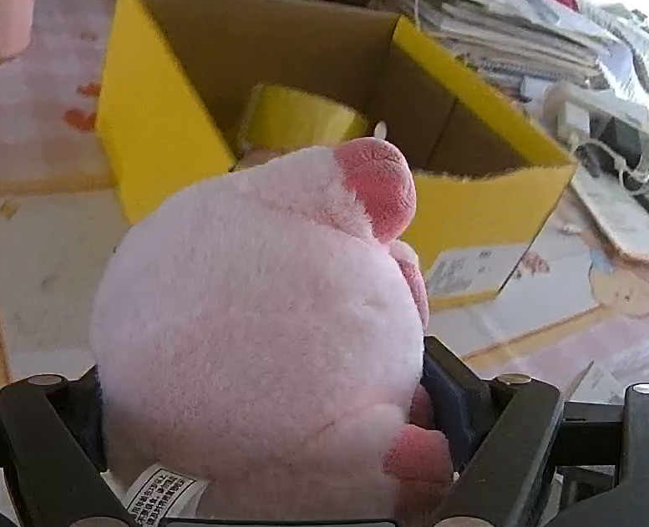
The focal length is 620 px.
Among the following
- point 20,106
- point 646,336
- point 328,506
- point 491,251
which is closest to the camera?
point 328,506

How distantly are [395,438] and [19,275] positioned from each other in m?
0.281

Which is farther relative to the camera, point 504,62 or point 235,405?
point 504,62

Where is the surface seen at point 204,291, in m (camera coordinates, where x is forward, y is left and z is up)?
(0.105, 0.020, -0.005)

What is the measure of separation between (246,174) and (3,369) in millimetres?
220

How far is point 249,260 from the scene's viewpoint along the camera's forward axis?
10.8cm

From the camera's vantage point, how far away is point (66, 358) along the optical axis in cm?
29.3

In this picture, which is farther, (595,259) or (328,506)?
(595,259)

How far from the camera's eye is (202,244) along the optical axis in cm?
10.9

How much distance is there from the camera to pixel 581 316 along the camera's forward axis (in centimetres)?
47.1

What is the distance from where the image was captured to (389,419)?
0.106 m

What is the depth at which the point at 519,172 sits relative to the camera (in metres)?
0.345

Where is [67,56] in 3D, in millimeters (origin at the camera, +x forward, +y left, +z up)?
(515, 235, 187)

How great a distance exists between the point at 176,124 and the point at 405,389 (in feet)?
0.739

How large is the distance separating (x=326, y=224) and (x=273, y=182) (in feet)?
0.043

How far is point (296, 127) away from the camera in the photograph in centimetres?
40.8

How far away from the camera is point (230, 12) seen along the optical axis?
1.397 feet

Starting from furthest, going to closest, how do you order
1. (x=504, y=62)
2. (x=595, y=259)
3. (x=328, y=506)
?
1. (x=504, y=62)
2. (x=595, y=259)
3. (x=328, y=506)

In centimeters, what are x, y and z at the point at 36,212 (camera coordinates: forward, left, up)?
(36.0, 17.9, 2.9)

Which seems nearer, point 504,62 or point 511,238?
point 511,238

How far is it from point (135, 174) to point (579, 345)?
0.338 meters

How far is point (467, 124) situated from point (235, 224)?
1.226 ft

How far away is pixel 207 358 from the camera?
101mm
